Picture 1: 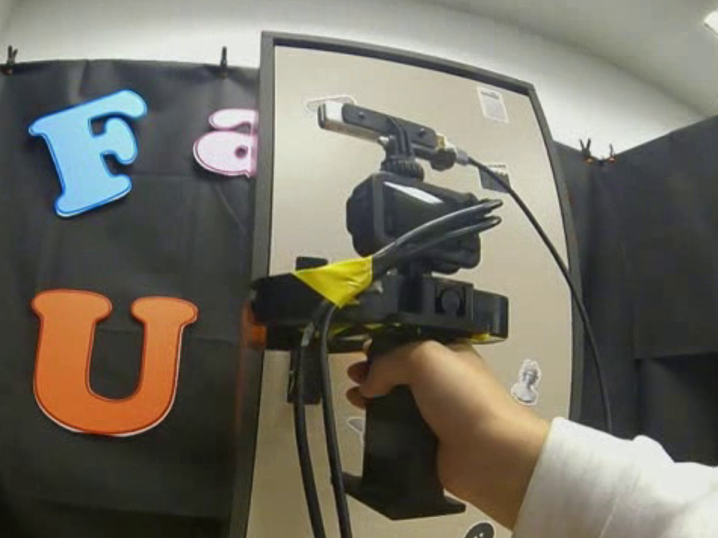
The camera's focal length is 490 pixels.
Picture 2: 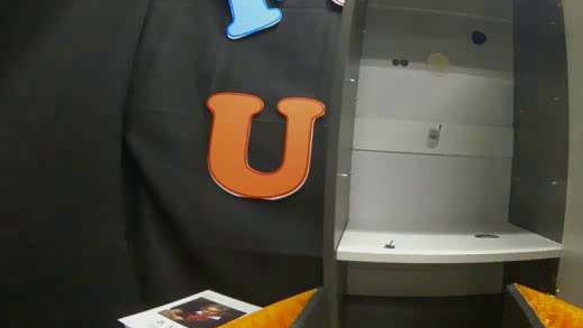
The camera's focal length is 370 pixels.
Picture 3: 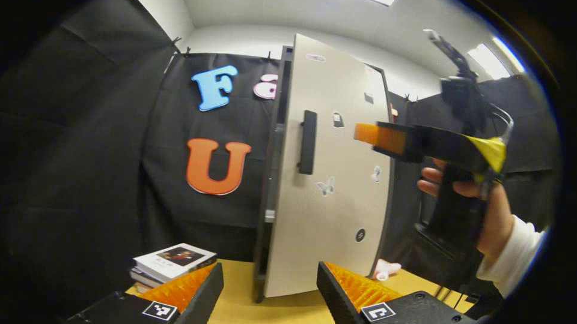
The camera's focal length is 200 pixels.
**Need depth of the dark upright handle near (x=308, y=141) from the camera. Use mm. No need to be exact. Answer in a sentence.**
Looking through the camera, the dark upright handle near (x=308, y=141) is about 394 mm away.

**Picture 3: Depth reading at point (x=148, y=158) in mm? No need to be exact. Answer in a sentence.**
Relative to the camera, point (x=148, y=158) sits at a depth of 806 mm.

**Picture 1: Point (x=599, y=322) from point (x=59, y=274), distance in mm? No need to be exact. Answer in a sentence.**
The Euclidean distance from point (x=599, y=322) to point (x=59, y=274) measures 1394 mm.

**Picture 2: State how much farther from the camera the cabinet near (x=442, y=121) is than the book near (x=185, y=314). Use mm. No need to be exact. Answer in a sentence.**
From the viewpoint, the cabinet near (x=442, y=121) is farther than the book near (x=185, y=314) by approximately 121 mm.

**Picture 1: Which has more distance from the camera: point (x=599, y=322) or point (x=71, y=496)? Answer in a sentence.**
From the camera's viewpoint, the farther of point (x=71, y=496) and point (x=599, y=322) is point (x=599, y=322).

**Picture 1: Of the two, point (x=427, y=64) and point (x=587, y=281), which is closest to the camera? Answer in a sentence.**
Measured from the camera, the closer of point (x=427, y=64) and point (x=587, y=281) is point (x=427, y=64).

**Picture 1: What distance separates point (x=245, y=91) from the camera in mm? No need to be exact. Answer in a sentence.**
Relative to the camera, point (x=245, y=91) sits at a depth of 1142 mm.

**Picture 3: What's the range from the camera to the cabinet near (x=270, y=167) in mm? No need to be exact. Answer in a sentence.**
The distance from the camera to the cabinet near (x=270, y=167) comes out to 481 mm.

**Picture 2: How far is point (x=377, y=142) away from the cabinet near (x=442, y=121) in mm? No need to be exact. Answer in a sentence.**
Between point (x=377, y=142) and the cabinet near (x=442, y=121), the distance is 165 mm.

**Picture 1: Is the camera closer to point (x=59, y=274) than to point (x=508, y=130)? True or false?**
false

